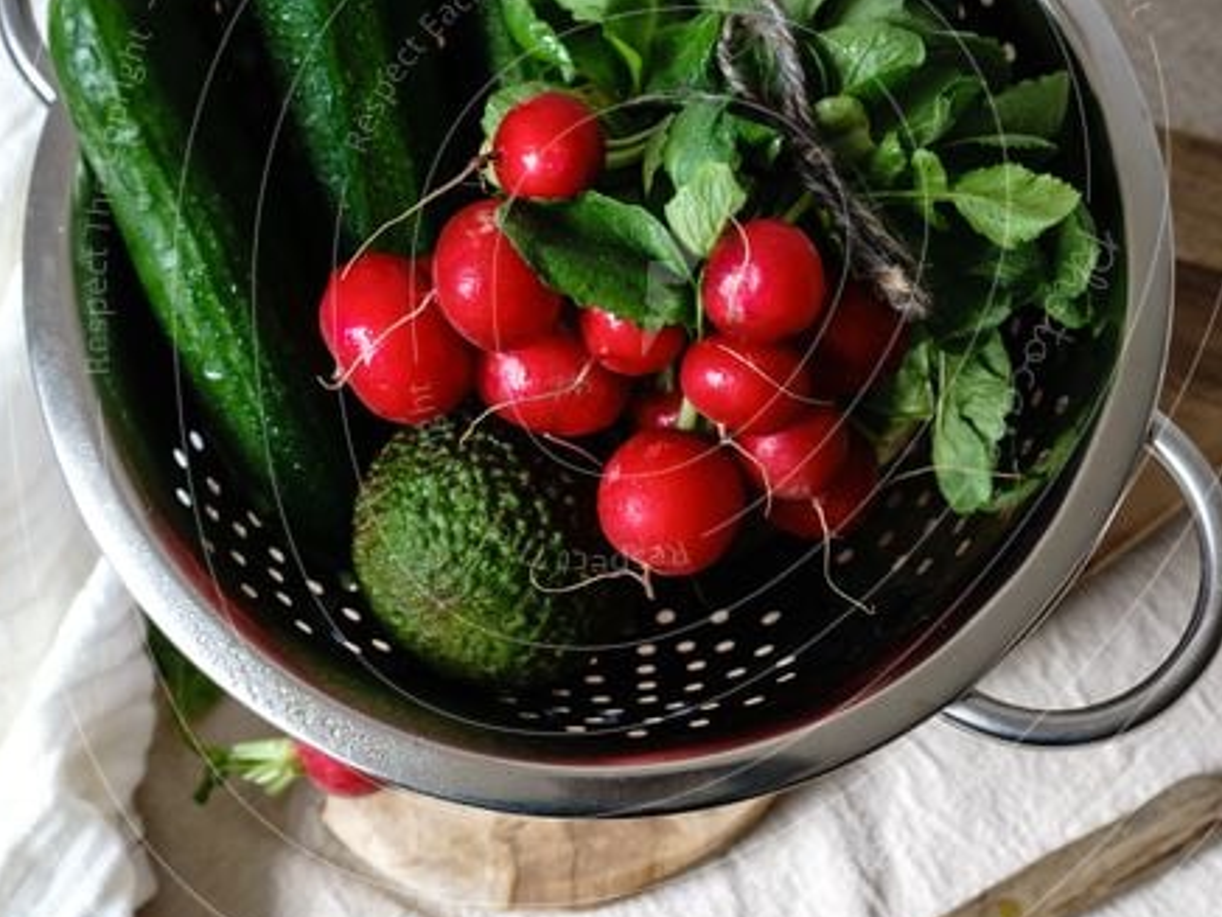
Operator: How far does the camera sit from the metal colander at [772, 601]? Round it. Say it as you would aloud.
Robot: seventy-five centimetres
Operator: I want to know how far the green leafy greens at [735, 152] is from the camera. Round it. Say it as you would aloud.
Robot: sixty-nine centimetres
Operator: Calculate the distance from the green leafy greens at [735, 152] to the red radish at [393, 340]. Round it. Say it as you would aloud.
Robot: nine centimetres
